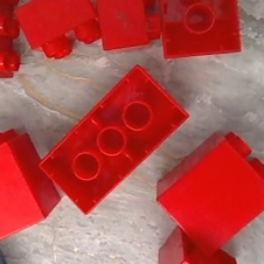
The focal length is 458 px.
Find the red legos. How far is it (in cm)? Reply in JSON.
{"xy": [112, 138], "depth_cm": 20.4}
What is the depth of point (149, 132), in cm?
20.0
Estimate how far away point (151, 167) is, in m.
0.220
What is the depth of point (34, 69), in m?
0.227
